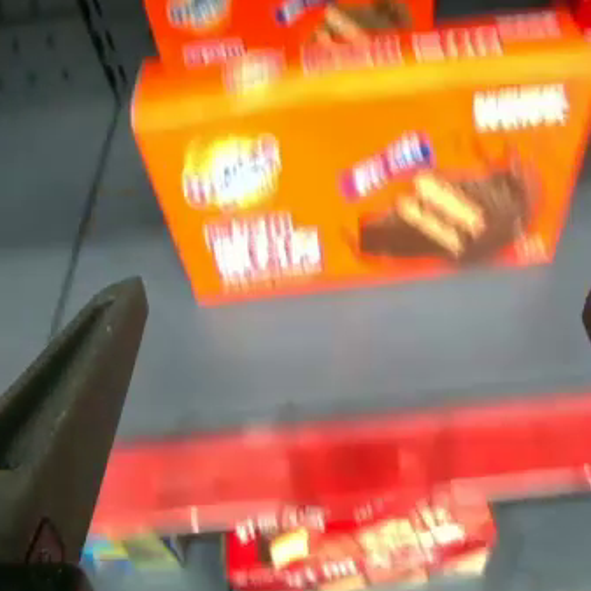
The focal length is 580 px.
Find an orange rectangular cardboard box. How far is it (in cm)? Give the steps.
Pixel: (369, 163)
Edge pixels: (155, 188), (589, 130)
Size in the image = √((589 - 155)² + (188 - 130)²) = 438 px
Real size ≈ 18.8 cm
Depth = focal length · real size / size in the image = 580 · 18.8 / 438 = 24.9 cm
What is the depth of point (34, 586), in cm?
6.0
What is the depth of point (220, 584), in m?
0.635
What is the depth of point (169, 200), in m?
0.242
